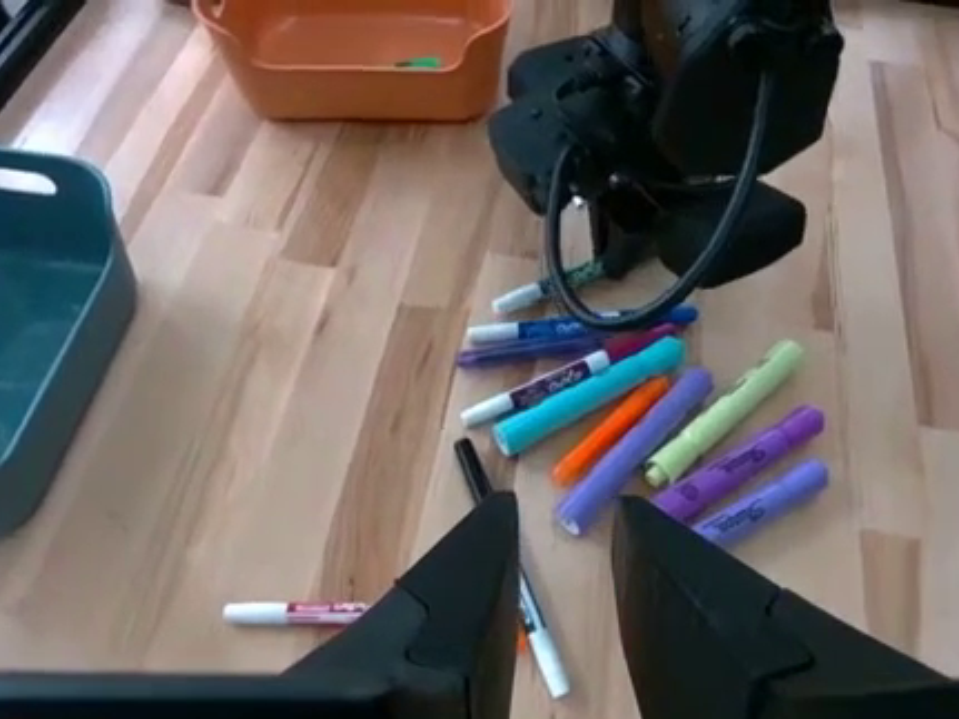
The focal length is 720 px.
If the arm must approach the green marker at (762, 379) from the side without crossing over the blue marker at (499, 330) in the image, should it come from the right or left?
right
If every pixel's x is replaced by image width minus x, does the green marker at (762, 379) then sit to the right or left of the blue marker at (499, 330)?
left
